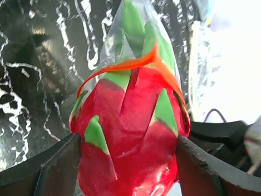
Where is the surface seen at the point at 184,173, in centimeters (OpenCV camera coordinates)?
(3.0, 4.2, 11.7)

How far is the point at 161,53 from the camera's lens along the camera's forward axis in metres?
0.161

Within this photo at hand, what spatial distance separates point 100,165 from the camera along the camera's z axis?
0.451ft

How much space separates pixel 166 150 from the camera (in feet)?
0.458

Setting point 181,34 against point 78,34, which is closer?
point 78,34

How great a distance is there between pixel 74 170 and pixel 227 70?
64.4cm

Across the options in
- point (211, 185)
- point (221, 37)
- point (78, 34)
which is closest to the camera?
point (211, 185)

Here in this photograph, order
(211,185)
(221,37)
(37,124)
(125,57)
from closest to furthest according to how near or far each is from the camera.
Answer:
1. (211,185)
2. (125,57)
3. (37,124)
4. (221,37)

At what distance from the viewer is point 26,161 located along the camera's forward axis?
0.299ft

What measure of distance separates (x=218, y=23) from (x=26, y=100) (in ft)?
1.915

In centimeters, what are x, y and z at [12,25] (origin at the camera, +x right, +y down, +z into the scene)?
(-12.4, -7.5, 23.1)

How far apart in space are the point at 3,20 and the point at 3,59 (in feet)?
0.130

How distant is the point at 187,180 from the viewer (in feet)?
0.361

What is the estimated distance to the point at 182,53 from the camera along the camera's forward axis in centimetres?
52.1

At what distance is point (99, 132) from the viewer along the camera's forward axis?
0.136 metres

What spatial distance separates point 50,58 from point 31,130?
9.0 centimetres

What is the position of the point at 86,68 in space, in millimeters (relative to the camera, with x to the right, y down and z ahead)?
(-63, -42, 311)

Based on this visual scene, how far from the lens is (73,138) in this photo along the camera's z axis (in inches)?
5.01

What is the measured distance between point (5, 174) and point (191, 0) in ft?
1.784

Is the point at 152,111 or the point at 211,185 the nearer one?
the point at 211,185

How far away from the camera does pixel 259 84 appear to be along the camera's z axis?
2.160 feet

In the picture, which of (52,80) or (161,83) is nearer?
(161,83)

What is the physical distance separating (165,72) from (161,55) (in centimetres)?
1.3
